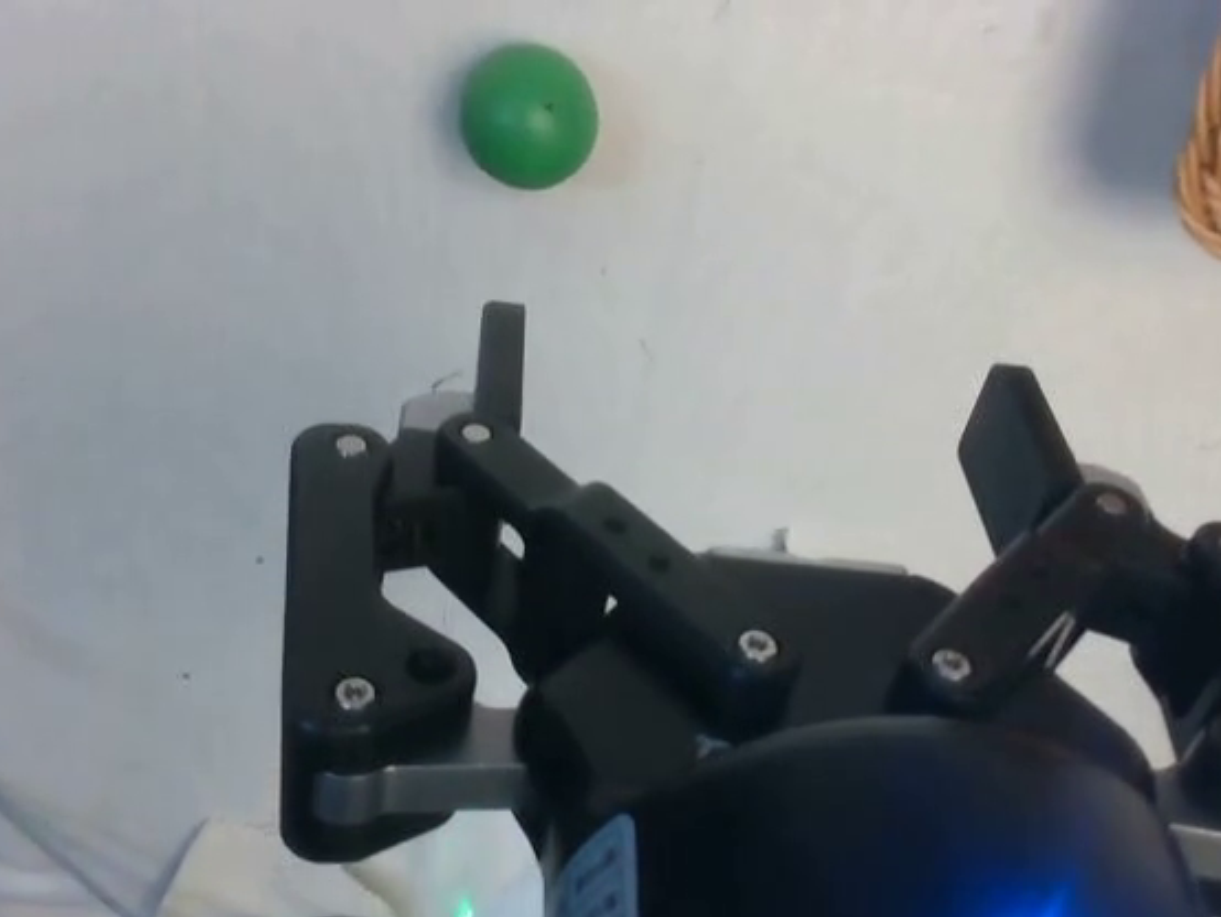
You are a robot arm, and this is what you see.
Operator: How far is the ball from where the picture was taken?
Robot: 409 mm
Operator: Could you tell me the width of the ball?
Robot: 43 mm
